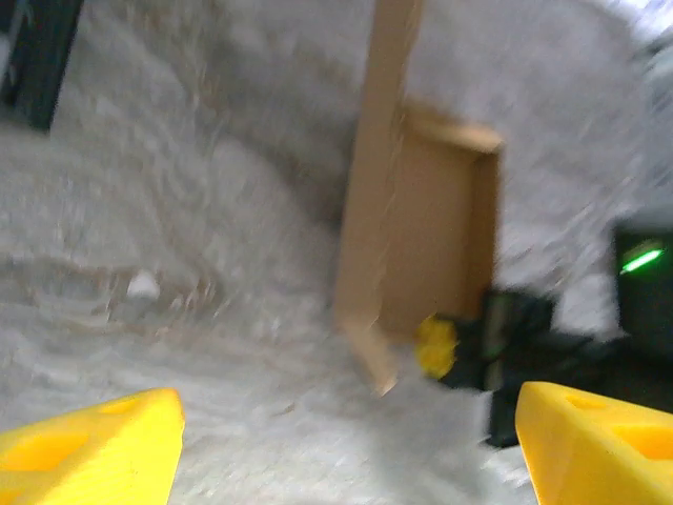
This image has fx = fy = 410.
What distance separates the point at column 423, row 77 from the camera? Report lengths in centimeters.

Around 41.5 centimetres.

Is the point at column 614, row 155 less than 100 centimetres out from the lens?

Yes.

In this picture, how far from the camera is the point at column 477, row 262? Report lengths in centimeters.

It's about 39.5 centimetres away.

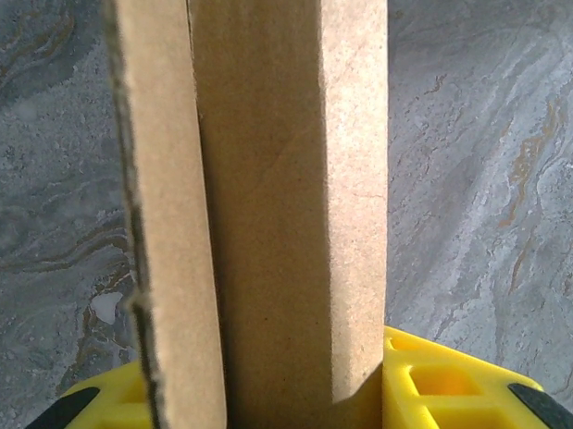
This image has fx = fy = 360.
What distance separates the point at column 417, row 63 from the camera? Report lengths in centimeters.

Around 20.4 centimetres.

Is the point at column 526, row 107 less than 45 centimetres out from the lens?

Yes.

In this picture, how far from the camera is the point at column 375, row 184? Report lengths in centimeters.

It's about 6.7 centimetres away.

